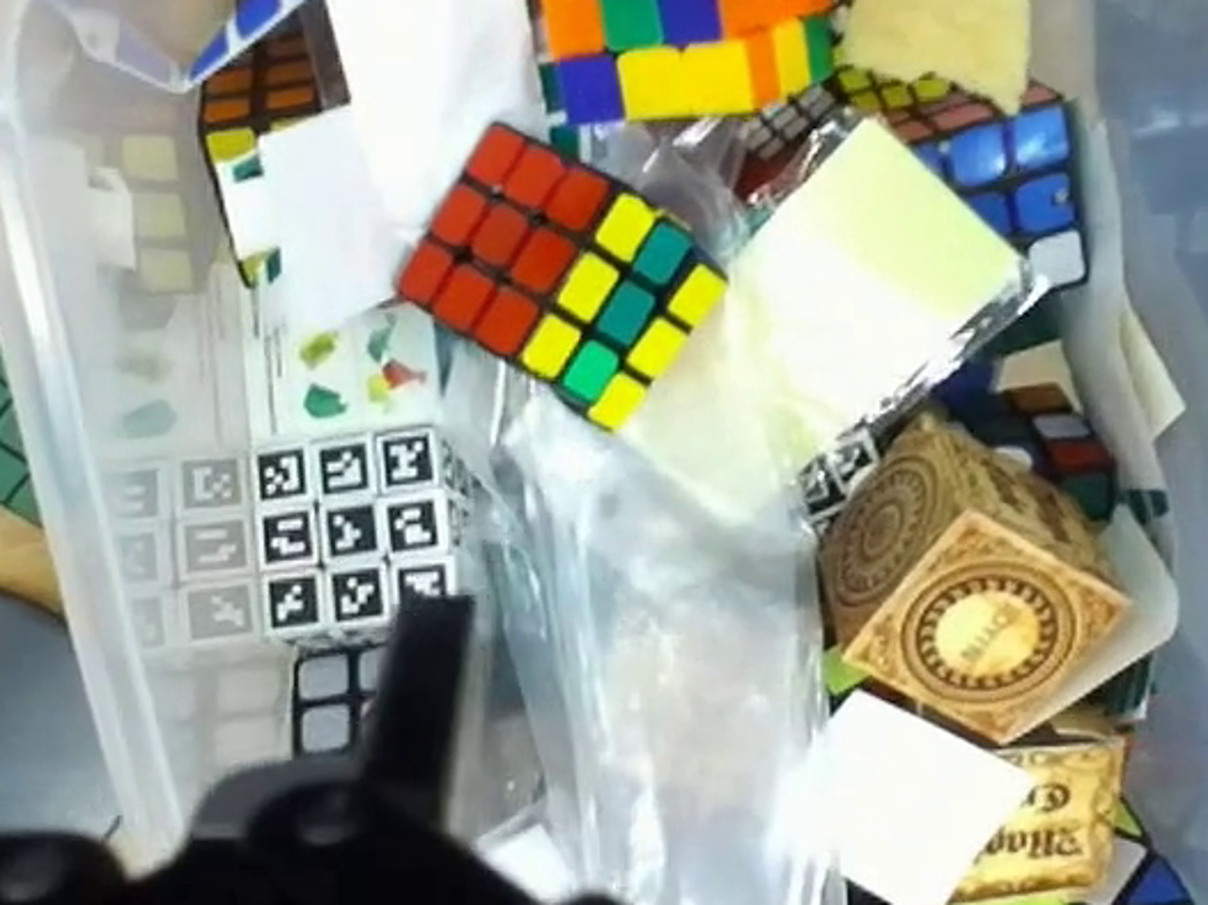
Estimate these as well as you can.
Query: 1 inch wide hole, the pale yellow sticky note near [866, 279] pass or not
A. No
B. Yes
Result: A. No
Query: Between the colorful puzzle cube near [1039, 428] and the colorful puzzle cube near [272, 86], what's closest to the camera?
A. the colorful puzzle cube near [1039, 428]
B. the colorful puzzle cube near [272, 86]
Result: B. the colorful puzzle cube near [272, 86]
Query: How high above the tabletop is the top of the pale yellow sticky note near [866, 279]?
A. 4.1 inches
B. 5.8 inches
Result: B. 5.8 inches
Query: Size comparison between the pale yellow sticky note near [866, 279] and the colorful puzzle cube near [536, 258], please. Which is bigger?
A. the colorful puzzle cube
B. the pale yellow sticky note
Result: B. the pale yellow sticky note
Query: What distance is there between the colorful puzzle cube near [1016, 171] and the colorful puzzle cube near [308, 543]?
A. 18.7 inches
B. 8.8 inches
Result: B. 8.8 inches
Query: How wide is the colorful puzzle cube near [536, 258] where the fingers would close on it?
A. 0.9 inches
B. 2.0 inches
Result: B. 2.0 inches
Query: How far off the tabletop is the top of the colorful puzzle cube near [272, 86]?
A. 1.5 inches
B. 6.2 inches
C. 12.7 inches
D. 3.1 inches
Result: B. 6.2 inches
